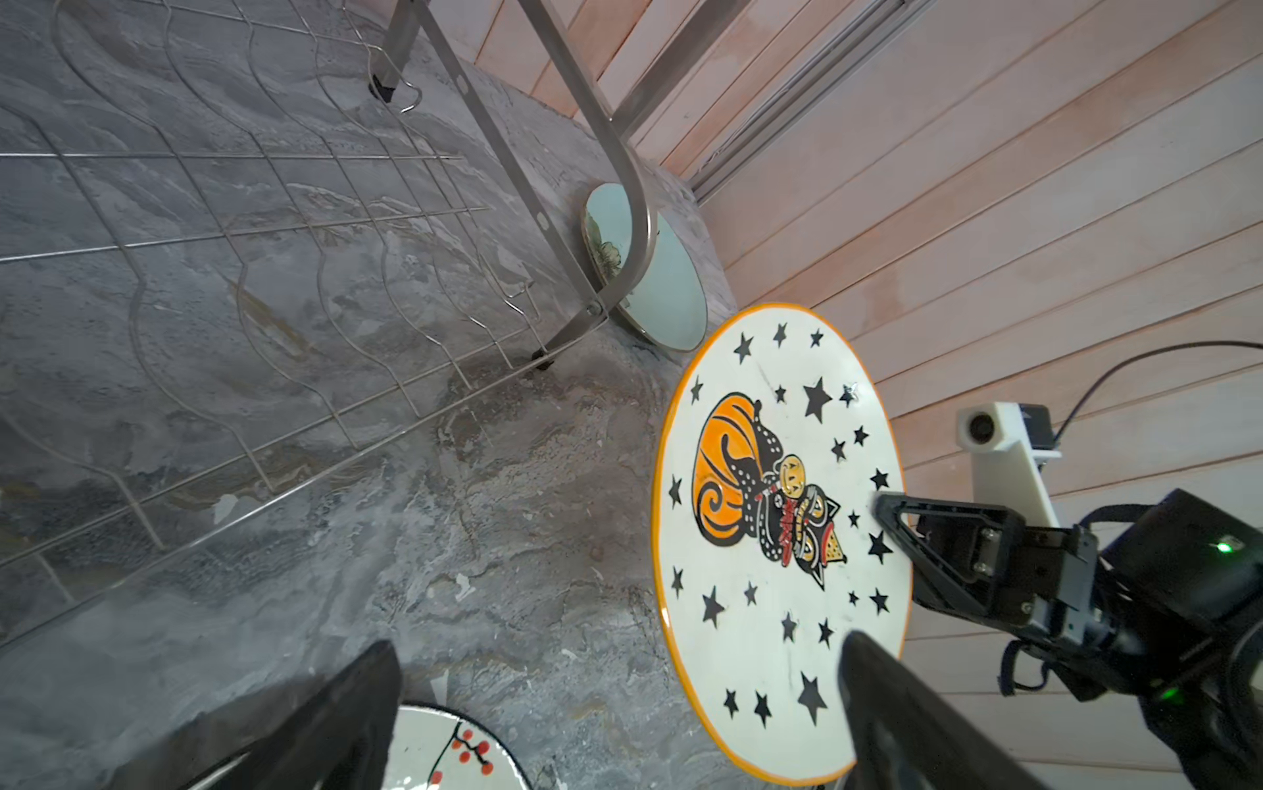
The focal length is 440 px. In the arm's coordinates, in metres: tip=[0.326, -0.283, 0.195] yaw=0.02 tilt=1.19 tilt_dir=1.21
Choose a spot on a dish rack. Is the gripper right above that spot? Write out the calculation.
Dish rack: at (133, 291)
Where the gripper would land: (365, 685)
Offset right in the picture ~ -0.140 m
Offset up in the picture ~ 0.140 m
Picture right, in the arm's axes = (cos(yaw), sin(yaw)) = (cos(0.02), sin(0.02)) = (1.000, 0.020)
Picture up, in the arm's axes = (-sin(yaw), cos(yaw)) = (-0.020, 1.000)
Move = offset right * picture right + offset up * picture up = -0.140 * (1.000, 0.020) + 0.140 * (-0.020, 1.000) = (-0.143, 0.137) m
Target = tip + move = (0.326, -0.283) + (-0.143, 0.137) = (0.183, -0.146) m
Distance to move = sqrt((-0.143)**2 + 0.137**2) = 0.198 m
Lined up (within 0.02 m)? 0.198 >= 0.02, so no
